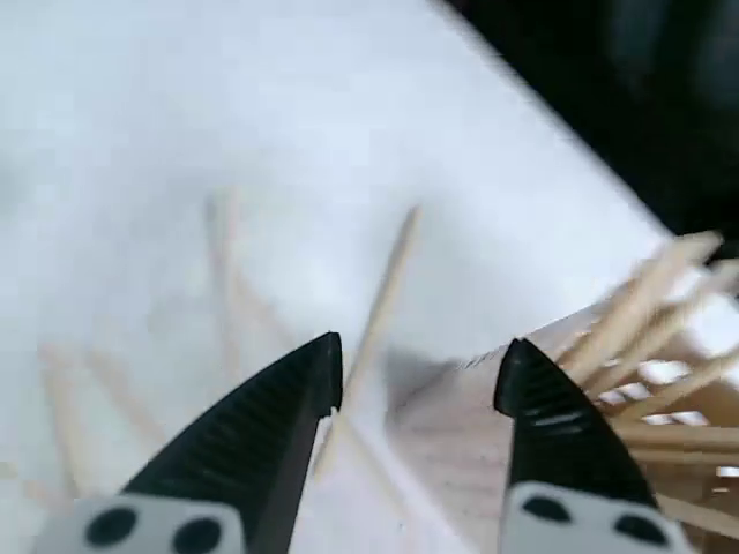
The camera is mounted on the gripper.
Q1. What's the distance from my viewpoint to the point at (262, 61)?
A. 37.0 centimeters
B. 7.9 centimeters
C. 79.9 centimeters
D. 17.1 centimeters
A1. A. 37.0 centimeters

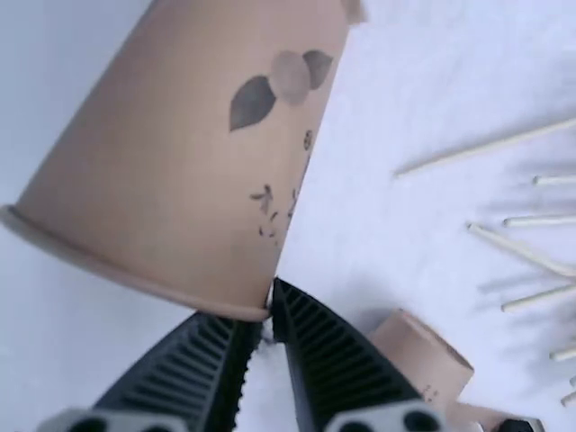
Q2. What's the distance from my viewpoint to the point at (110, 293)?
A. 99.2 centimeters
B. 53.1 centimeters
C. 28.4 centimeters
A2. C. 28.4 centimeters

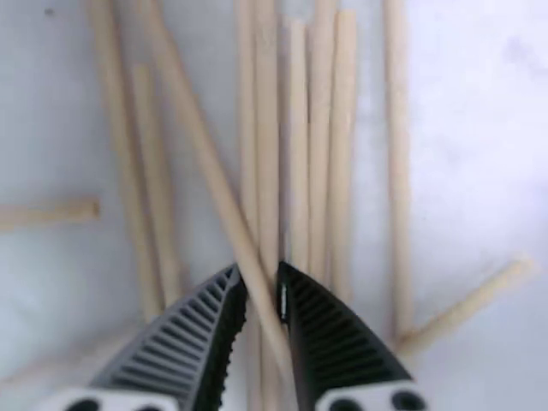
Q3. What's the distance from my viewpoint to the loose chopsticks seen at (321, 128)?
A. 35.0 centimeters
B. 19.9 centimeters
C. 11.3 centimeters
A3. C. 11.3 centimeters

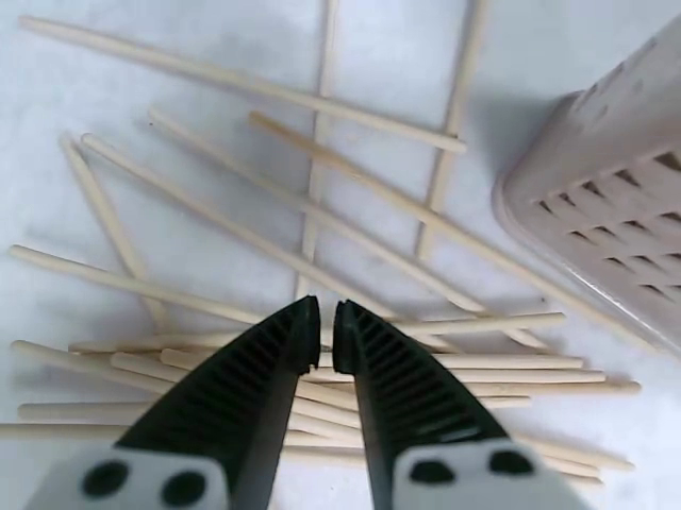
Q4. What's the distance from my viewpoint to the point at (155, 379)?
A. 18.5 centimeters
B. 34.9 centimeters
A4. A. 18.5 centimeters

